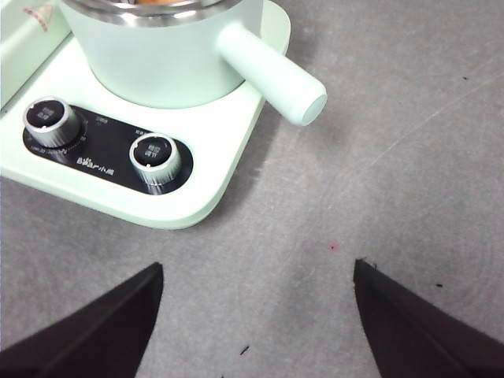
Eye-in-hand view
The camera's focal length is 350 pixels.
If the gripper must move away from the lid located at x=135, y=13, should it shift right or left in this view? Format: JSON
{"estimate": "right"}
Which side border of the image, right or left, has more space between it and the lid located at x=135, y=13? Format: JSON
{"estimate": "right"}
